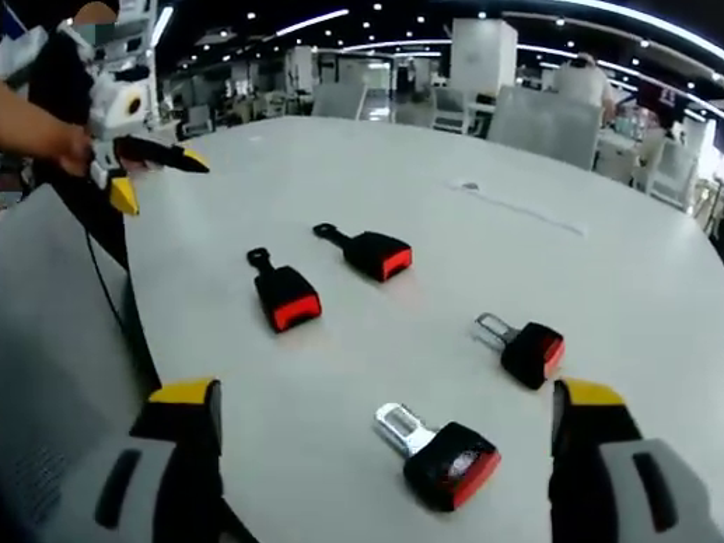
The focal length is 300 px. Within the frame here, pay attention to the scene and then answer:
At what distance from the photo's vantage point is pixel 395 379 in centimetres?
22.7

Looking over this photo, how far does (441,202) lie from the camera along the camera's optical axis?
19.92 inches

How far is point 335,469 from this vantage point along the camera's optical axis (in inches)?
6.59

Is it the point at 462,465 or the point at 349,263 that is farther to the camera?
the point at 349,263

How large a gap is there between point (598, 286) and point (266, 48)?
7.48 m

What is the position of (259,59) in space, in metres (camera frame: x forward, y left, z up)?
(5.191, 2.420, 4.785)

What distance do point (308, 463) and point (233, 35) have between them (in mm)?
7212

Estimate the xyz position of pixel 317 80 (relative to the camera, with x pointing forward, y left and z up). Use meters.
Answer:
(5.495, 1.040, 4.187)

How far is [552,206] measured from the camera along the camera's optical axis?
507 millimetres

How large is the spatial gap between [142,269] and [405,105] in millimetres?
5986

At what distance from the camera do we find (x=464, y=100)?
104.14 inches

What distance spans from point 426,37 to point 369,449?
22.609ft

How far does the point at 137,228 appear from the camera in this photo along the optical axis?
1.499 ft

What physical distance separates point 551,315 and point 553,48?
6.62 meters

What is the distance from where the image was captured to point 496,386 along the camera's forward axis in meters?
0.21

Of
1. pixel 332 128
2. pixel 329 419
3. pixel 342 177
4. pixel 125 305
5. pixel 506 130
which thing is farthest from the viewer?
pixel 332 128

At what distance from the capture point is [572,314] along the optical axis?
0.27 meters

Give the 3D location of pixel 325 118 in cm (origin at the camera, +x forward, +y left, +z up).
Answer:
(148.9, 21.2, 85.3)

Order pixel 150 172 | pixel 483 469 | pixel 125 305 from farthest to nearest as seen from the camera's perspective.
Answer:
1. pixel 150 172
2. pixel 125 305
3. pixel 483 469

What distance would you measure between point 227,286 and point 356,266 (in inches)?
6.14

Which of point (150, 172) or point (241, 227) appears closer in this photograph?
point (241, 227)

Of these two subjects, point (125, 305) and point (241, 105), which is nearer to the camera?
point (125, 305)

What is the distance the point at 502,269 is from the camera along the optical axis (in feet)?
1.12
